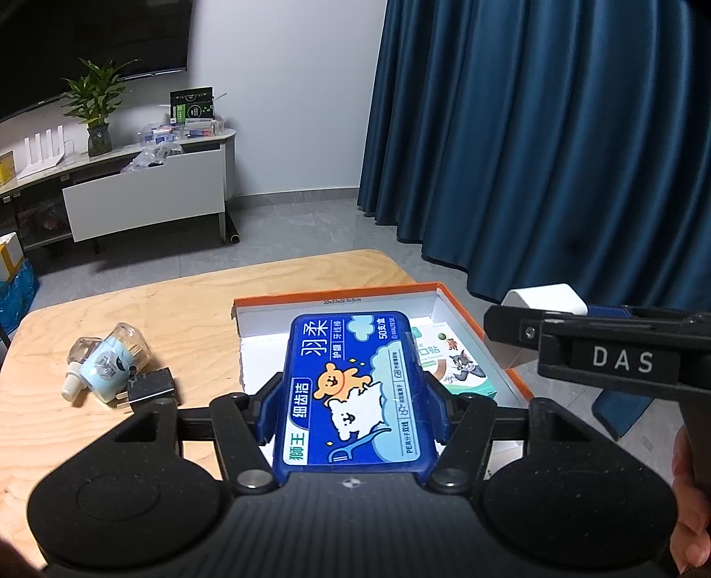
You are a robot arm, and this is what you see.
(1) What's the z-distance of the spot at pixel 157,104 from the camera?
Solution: about 1070 mm
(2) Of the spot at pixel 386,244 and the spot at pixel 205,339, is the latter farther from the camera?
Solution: no
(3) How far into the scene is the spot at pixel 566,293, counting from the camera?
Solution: about 151 mm
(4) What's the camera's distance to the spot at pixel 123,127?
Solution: about 1046 mm
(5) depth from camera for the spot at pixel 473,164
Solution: about 1058 mm
